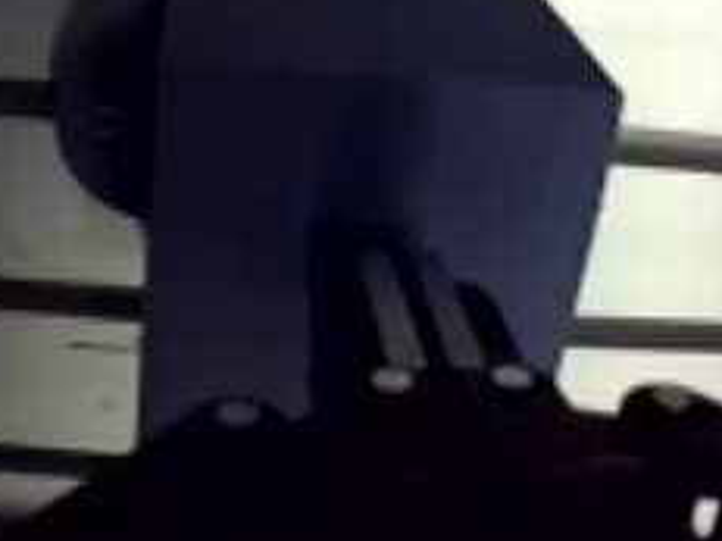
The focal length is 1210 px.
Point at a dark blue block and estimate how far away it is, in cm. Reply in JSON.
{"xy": [386, 98], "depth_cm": 18.4}
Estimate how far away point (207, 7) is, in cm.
20.6
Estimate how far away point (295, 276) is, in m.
0.196
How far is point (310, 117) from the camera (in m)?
0.185
